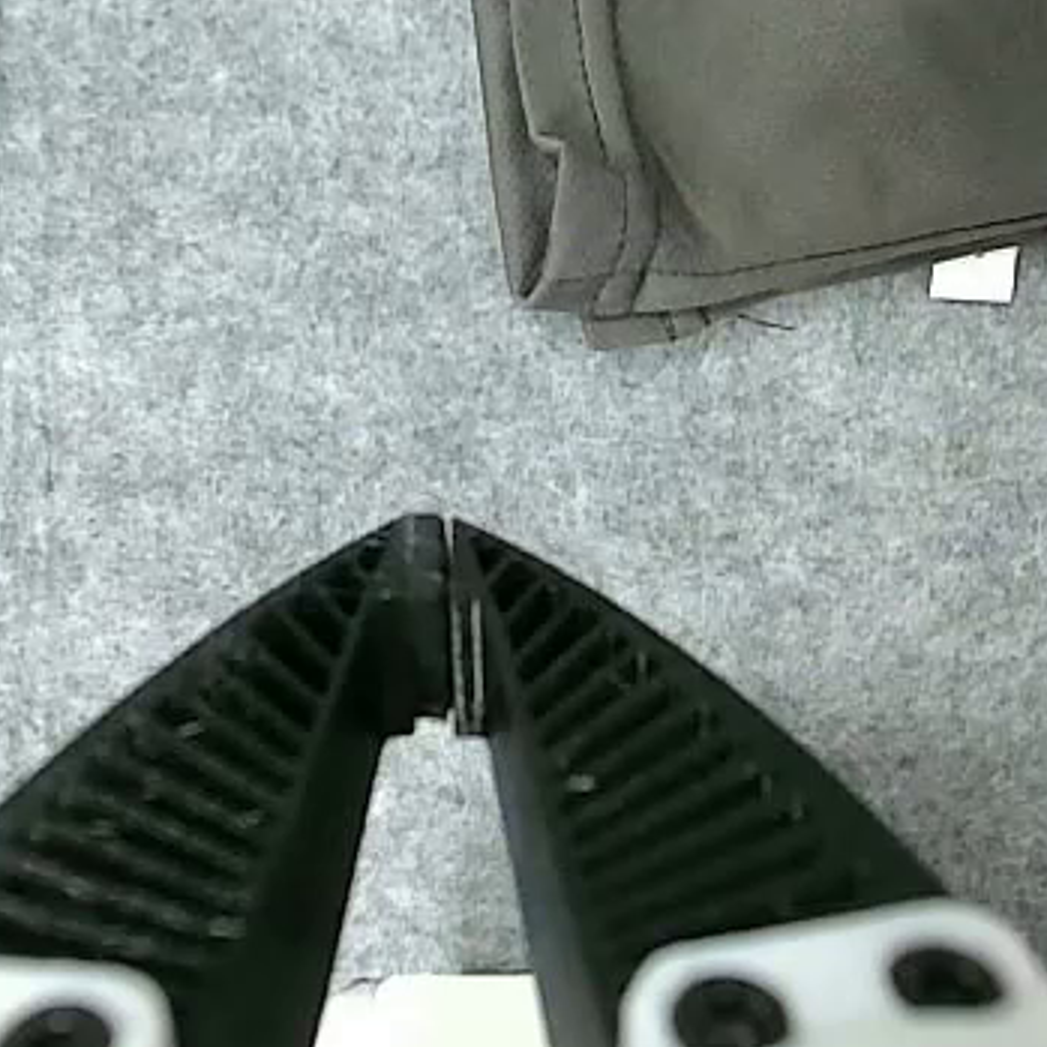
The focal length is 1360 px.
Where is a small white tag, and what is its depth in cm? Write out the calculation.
Position in the image: (985, 274)
Edge pixels: (931, 276), (1015, 276)
Size in the image = 1015 − 931 = 84 px
True size ≈ 1.4 cm
Depth = focal length × true size / size in the image = 1360 × 1.4 / 84 = 22.7 cm
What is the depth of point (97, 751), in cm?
9.8
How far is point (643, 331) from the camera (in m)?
0.231
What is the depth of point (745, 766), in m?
0.096
